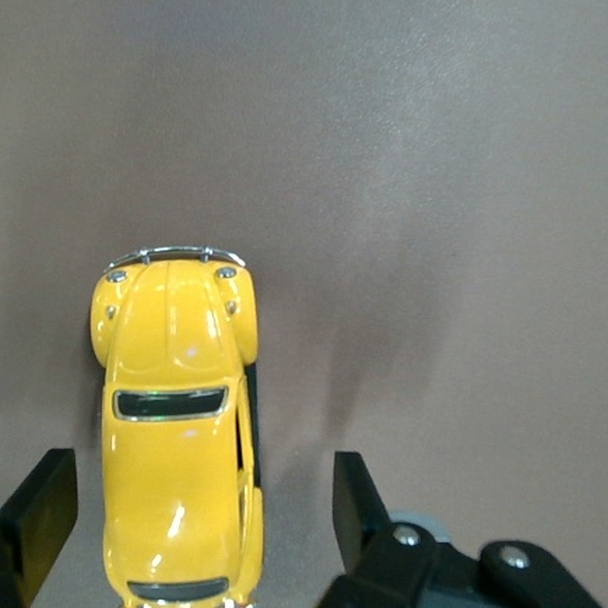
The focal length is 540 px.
Prompt: Say the depth of the car at column 175, row 426. I need it in cm. No need to be exact. Say it as you would aloud.
Response: fourteen centimetres

